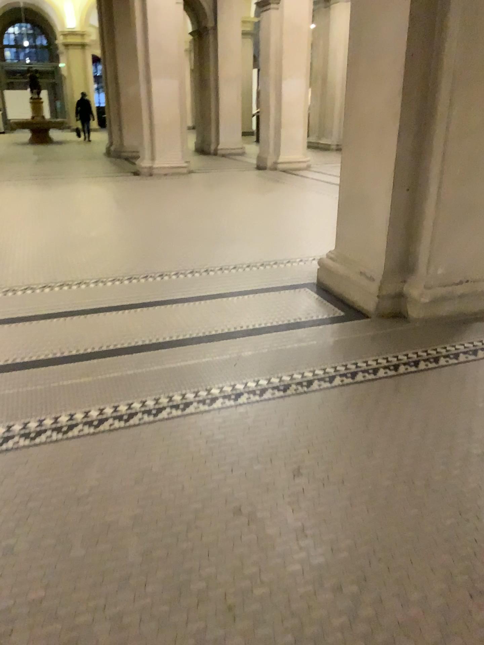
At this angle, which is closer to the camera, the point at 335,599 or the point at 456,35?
the point at 335,599

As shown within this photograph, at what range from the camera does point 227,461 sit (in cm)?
204

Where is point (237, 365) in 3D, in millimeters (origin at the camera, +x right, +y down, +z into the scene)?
(-21, 262, 2816)

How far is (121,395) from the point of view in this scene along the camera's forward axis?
252 centimetres

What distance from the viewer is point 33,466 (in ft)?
6.62

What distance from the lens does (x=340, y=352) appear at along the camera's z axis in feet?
9.74

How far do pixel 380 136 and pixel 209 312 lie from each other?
5.04 ft

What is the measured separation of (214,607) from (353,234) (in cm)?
275

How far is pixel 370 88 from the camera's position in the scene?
3264mm

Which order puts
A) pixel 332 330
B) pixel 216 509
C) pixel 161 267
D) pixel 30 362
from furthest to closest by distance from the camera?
pixel 161 267
pixel 332 330
pixel 30 362
pixel 216 509

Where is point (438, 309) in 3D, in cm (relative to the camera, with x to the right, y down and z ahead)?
(122, -3, 332)

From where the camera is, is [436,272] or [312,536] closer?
[312,536]

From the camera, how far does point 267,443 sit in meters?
2.15

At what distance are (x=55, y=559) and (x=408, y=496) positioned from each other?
3.82 ft

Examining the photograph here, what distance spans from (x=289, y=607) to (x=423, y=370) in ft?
5.37

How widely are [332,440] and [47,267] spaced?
10.5 ft

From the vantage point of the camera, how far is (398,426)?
89.4 inches

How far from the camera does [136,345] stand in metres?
3.04

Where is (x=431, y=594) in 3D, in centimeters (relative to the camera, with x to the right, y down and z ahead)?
(52, 77, 148)

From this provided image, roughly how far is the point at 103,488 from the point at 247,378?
990 mm

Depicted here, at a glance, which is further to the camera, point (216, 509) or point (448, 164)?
point (448, 164)

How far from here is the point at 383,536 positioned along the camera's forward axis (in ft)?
5.51

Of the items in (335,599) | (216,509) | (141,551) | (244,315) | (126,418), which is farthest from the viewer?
(244,315)
